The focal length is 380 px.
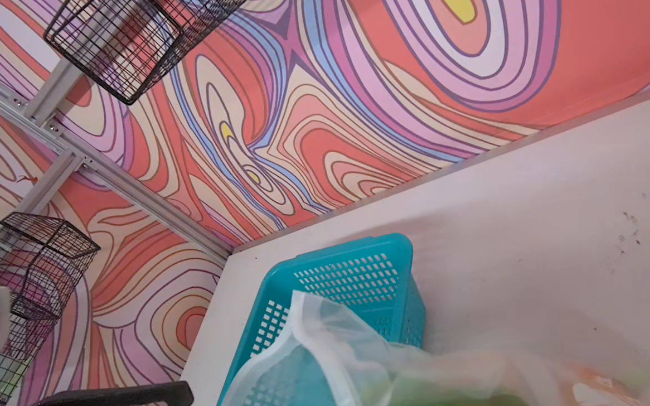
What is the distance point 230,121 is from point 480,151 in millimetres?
438

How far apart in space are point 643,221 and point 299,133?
510mm

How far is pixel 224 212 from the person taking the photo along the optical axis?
0.899m

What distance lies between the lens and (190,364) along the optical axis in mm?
792

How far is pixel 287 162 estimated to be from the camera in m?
0.736

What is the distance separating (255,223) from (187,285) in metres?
0.216

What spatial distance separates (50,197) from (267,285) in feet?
1.592

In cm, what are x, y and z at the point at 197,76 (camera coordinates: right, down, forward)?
(-20.7, -19.3, 65.6)

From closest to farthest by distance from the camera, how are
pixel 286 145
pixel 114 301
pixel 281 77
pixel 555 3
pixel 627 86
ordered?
1. pixel 555 3
2. pixel 627 86
3. pixel 281 77
4. pixel 286 145
5. pixel 114 301

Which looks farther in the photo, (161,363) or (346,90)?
(161,363)

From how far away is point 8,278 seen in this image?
671mm

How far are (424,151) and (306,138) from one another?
0.210 metres

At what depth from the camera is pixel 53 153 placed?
80.8 centimetres

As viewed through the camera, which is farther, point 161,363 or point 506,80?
point 161,363

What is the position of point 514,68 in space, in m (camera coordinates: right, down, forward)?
(0.257, -0.169, 0.496)

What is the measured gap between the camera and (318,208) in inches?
31.61

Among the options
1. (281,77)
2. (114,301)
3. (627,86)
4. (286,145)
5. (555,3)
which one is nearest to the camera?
(555,3)

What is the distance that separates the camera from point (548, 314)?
14.47 inches

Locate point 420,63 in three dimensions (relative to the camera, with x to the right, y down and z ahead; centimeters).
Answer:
(13.6, -18.2, 53.0)

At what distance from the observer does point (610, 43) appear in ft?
1.444

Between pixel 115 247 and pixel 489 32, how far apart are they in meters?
0.796

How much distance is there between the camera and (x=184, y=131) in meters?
0.753

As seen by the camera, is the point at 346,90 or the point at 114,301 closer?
the point at 346,90
